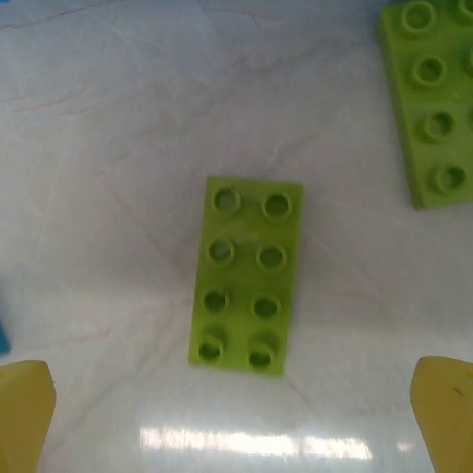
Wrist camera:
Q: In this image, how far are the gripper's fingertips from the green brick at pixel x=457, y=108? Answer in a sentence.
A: The green brick at pixel x=457, y=108 is located 0.103 m from the end effector's fingertips.
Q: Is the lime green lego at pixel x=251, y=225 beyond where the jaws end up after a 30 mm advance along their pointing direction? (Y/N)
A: Y
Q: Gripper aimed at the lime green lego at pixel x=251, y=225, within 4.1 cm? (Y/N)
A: Y
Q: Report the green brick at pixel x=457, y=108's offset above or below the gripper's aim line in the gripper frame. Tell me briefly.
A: You'd move 0.051 m up.
